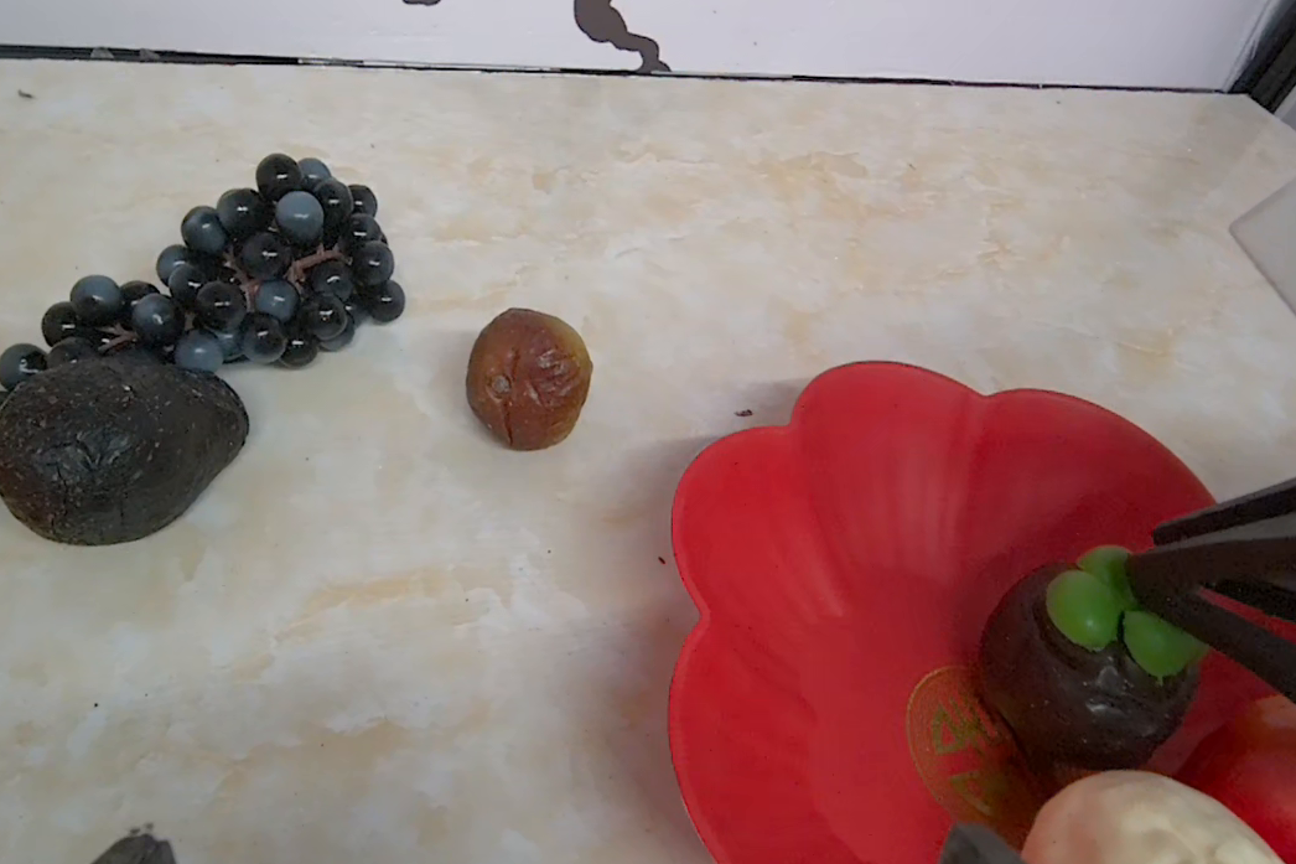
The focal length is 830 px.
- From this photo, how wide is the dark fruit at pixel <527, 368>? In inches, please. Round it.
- 2 in
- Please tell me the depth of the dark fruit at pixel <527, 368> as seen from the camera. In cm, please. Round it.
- 32 cm
